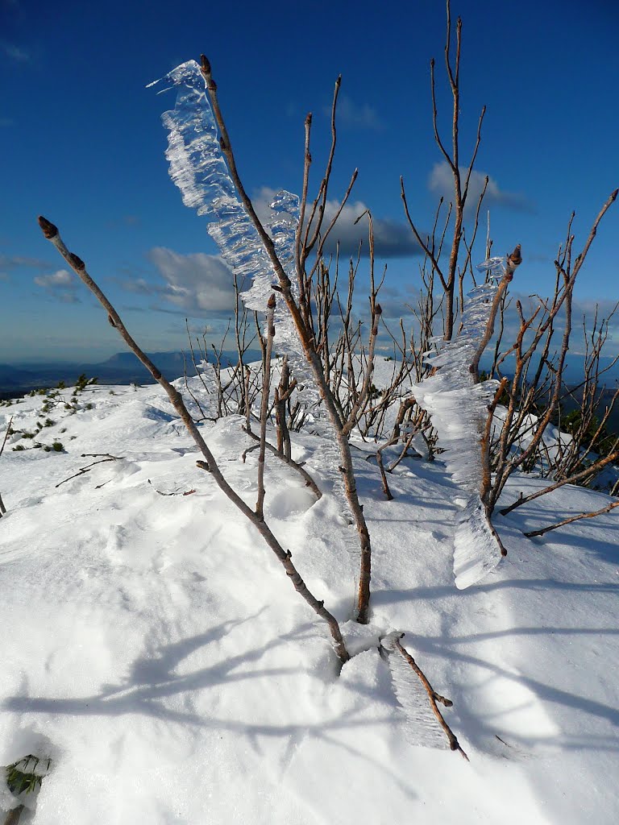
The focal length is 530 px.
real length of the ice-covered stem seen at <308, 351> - 19.2 inches
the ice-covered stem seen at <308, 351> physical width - 0.4 inches
